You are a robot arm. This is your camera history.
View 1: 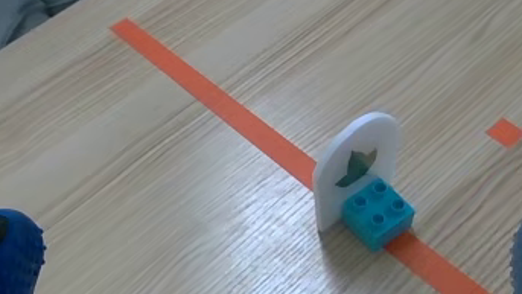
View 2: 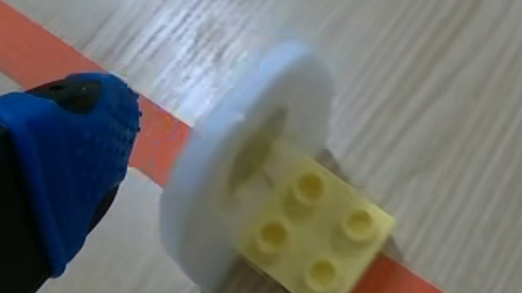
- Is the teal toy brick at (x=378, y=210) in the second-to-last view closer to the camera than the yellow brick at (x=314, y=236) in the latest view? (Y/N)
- N
